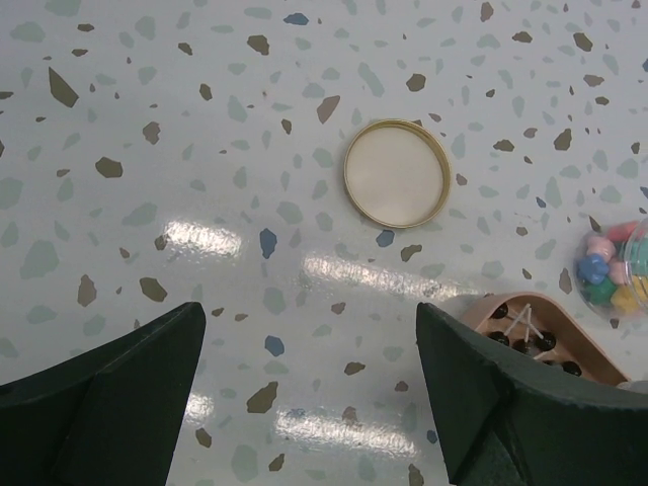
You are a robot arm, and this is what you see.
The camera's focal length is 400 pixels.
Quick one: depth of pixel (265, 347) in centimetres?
~27.7 cm
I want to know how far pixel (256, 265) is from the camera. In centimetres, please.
~28.4 cm
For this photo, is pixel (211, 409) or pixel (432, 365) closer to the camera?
Pixel (432, 365)
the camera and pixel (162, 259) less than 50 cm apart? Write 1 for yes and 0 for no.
1
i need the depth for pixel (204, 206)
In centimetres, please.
~28.4 cm
